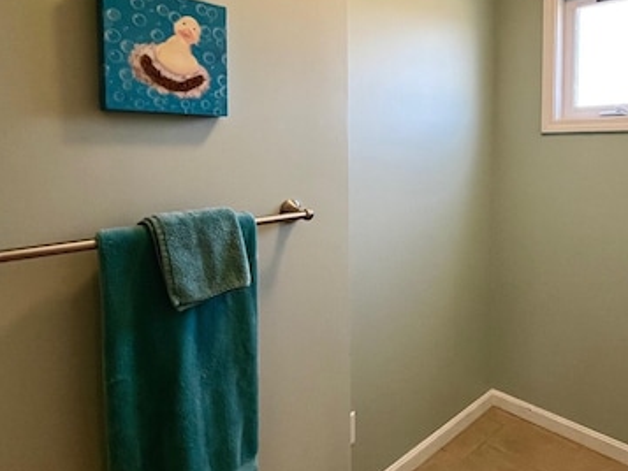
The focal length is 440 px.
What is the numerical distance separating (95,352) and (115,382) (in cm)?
8

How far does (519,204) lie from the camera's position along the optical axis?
2013mm

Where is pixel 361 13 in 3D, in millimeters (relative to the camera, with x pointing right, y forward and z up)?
(176, 1494, 811)

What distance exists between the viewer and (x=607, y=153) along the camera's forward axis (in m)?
1.64

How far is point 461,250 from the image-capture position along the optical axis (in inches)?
80.3

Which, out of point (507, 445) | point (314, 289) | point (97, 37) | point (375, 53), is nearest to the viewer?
point (97, 37)

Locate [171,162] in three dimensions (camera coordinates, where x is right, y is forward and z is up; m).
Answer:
(-0.27, 0.95, 0.16)

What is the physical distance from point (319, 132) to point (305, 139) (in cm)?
5

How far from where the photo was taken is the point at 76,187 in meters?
0.87

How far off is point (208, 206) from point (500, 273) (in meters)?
1.68

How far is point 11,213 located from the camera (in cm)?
83

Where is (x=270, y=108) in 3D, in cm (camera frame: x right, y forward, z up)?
(-9, 105, 31)

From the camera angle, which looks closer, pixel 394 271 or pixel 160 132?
pixel 160 132

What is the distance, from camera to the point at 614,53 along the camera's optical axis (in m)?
1.62

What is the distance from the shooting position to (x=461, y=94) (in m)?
1.87

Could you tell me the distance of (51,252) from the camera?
79 cm

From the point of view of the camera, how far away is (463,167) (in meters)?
1.95

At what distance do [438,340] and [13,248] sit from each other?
65.4 inches

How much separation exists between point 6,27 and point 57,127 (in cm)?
17

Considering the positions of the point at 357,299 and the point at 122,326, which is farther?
the point at 357,299

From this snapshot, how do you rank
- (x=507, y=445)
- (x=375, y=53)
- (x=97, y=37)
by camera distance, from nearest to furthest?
(x=97, y=37)
(x=375, y=53)
(x=507, y=445)

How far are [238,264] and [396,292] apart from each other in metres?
1.03
